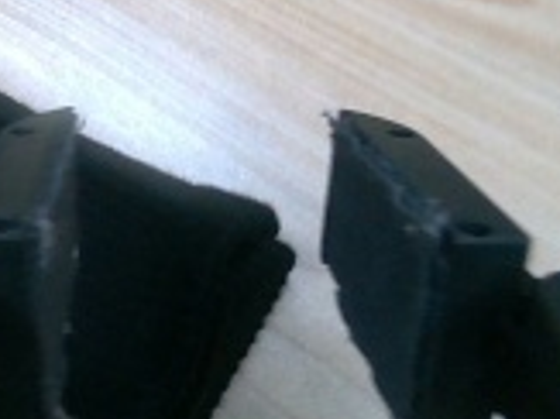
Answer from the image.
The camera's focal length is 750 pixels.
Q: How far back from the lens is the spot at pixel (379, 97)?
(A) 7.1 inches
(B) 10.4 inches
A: (A)
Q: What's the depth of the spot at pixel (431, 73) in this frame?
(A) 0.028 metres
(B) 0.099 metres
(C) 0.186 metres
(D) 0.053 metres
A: (C)
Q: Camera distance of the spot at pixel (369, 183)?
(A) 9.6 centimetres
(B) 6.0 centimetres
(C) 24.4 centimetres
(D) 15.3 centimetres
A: (A)
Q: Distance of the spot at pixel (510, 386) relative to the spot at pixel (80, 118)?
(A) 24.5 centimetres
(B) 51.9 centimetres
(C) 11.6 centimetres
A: (C)
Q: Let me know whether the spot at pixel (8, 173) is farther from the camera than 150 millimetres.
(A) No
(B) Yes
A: (A)
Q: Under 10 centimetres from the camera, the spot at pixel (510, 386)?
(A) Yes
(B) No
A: (A)
